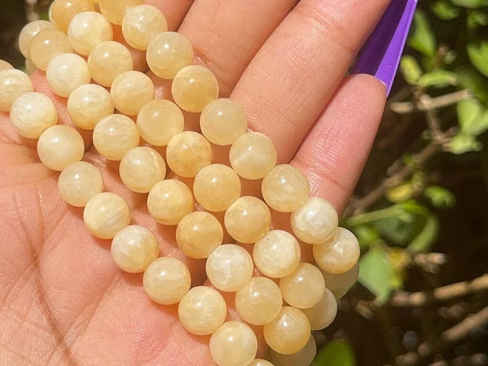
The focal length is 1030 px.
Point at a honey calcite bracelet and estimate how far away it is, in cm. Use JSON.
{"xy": [169, 198], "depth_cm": 19.2}
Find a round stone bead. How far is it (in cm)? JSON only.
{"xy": [233, 345], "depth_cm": 18.5}
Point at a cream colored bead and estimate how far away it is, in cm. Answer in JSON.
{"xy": [202, 310], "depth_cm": 18.7}
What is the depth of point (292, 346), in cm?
18.8
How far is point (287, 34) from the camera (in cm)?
20.5
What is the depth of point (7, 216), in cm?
19.1
